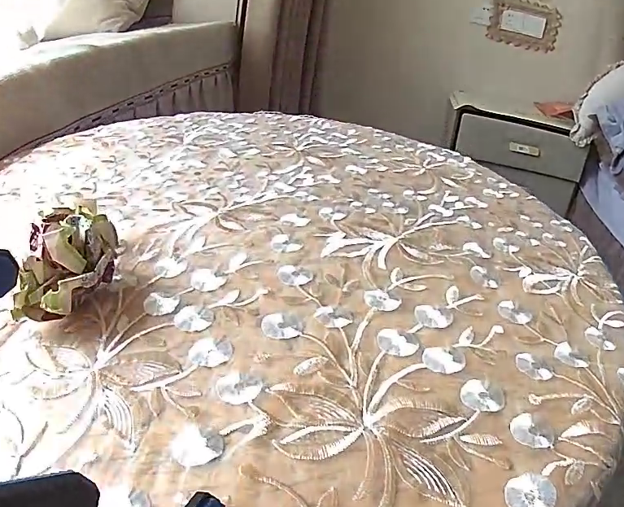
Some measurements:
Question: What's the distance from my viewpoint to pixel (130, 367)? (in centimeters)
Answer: approx. 26.0 cm

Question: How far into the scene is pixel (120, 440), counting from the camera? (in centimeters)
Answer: approx. 21.5 cm

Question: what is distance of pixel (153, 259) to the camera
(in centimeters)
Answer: approx. 36.3 cm

